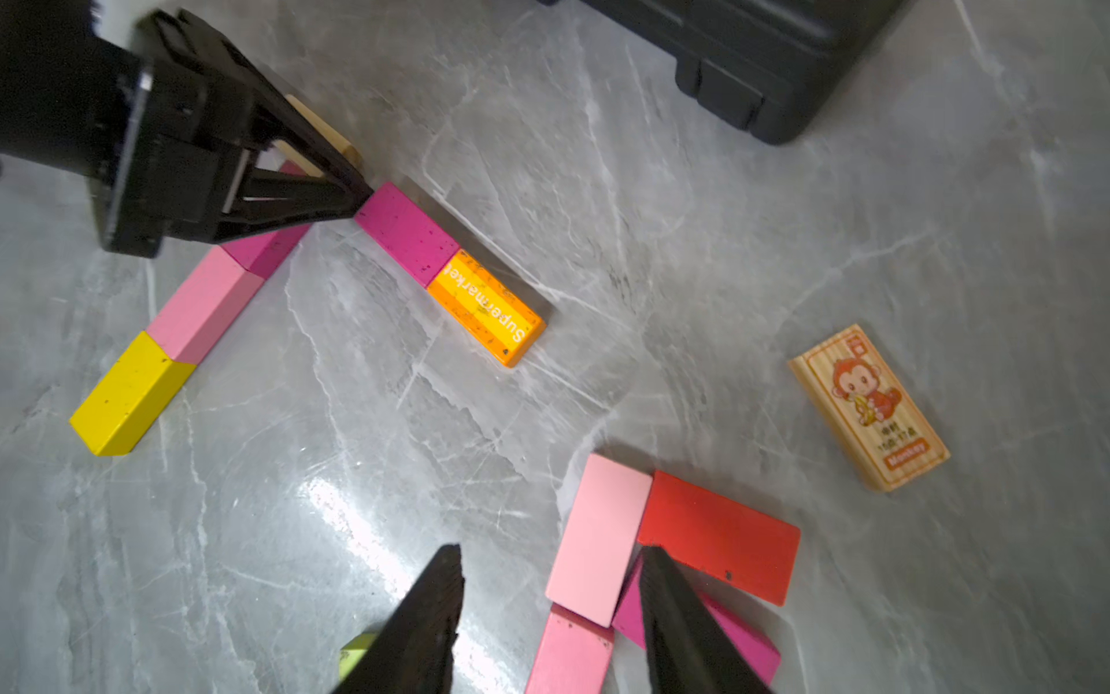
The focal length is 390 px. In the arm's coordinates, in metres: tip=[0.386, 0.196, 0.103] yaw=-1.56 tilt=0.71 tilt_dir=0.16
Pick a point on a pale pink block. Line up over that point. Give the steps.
Pale pink block: at (595, 528)
Spot straight below the gripper: (576, 515)
Offset right in the image ≈ 0.008 m
Offset up in the image ≈ -0.004 m
Image right, in the arm's axes = (cos(yaw), sin(yaw)) = (cos(-1.56), sin(-1.56)) = (0.011, -1.000)
Image up, in the arm's axes = (-sin(yaw), cos(yaw)) = (1.000, 0.011)
Move = offset right · image right + offset up · image up = 0.008 · (0.011, -1.000) + (-0.004) · (1.000, 0.011) = (-0.004, -0.008) m
New position = tip + move = (0.386, 0.196) + (-0.004, -0.008) = (0.382, 0.188) m
Length of the move = √((-0.004)² + (-0.008)²) = 0.009 m
Already lined up (within 0.02 m)? 0.009 < 0.02, so yes
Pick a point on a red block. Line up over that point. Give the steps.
Red block: at (721, 534)
Spot straight below the gripper: (576, 515)
Offset right in the image ≈ 0.061 m
Offset up in the image ≈ -0.005 m
Image right, in the arm's axes = (cos(yaw), sin(yaw)) = (cos(-1.56), sin(-1.56)) = (0.011, -1.000)
Image up, in the arm's axes = (-sin(yaw), cos(yaw)) = (1.000, 0.011)
Move = offset right · image right + offset up · image up = 0.061 · (0.011, -1.000) + (-0.005) · (1.000, 0.011) = (-0.004, -0.061) m
New position = tip + move = (0.386, 0.196) + (-0.004, -0.061) = (0.382, 0.135) m
Length of the move = √((-0.004)² + (-0.061)²) = 0.061 m
Already lined up (within 0.02 m)? 0.061 ≥ 0.02, so no
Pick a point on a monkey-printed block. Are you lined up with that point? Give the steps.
Monkey-printed block: at (872, 408)
Spot straight below the gripper: (576, 515)
Offset right in the image ≈ 0.124 m
Offset up in the image ≈ 0.044 m
Image right, in the arm's axes = (cos(yaw), sin(yaw)) = (cos(-1.56), sin(-1.56)) = (0.011, -1.000)
Image up, in the arm's axes = (-sin(yaw), cos(yaw)) = (1.000, 0.011)
Move = offset right · image right + offset up · image up = 0.124 · (0.011, -1.000) + 0.044 · (1.000, 0.011) = (0.045, -0.124) m
New position = tip + move = (0.386, 0.196) + (0.045, -0.124) = (0.431, 0.072) m
Length of the move = √(0.045² + (-0.124)²) = 0.132 m
Lined up (within 0.02 m)? 0.132 ≥ 0.02, so no
